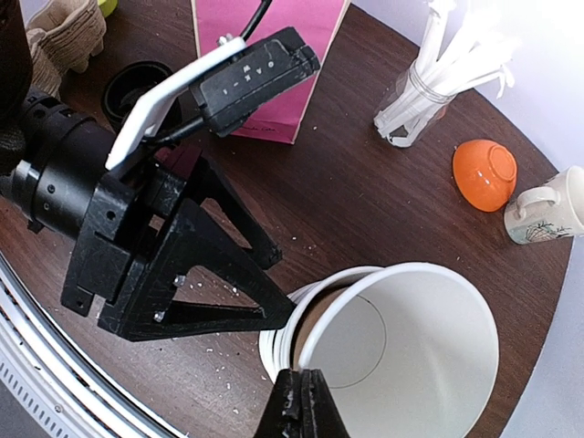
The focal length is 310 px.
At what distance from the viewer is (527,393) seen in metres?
0.349

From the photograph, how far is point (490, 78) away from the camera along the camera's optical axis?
0.781 ft

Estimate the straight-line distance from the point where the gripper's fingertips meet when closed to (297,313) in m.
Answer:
0.054

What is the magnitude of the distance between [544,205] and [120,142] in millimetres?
457

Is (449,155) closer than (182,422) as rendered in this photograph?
No

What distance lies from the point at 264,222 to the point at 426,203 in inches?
8.71

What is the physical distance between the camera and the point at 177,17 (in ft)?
1.399

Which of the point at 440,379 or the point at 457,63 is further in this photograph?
the point at 457,63

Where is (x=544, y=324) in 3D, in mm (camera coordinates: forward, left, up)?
(384, -419, -183)

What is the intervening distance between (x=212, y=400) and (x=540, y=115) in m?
0.686

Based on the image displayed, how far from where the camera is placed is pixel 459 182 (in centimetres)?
41.1

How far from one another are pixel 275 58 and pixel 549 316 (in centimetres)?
57.6

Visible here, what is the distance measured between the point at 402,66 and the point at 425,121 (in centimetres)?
17.2

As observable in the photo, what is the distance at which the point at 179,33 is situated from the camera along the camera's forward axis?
41.8 cm

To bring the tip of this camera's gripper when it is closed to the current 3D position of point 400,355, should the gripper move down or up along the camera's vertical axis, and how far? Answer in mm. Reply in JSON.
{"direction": "down", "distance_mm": 23}

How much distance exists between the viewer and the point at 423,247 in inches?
15.09

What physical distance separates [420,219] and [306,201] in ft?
0.513

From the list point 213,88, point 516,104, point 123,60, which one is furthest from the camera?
point 516,104

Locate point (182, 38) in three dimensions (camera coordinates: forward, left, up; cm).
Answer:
(41.5, 18.1, 28.3)

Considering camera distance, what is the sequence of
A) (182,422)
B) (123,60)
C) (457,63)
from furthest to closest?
(123,60), (182,422), (457,63)

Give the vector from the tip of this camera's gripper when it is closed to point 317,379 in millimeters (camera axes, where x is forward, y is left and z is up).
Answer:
(-10, -4, 7)

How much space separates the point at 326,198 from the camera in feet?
1.248

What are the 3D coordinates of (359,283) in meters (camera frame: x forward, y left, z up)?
(0.101, -0.021, -0.022)

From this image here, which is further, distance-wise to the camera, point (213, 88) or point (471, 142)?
point (471, 142)

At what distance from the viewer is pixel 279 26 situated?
20.6 centimetres

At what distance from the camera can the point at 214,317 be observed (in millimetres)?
133

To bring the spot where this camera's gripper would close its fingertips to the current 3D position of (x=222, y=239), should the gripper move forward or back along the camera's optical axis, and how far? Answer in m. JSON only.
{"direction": "forward", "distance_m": 0.023}
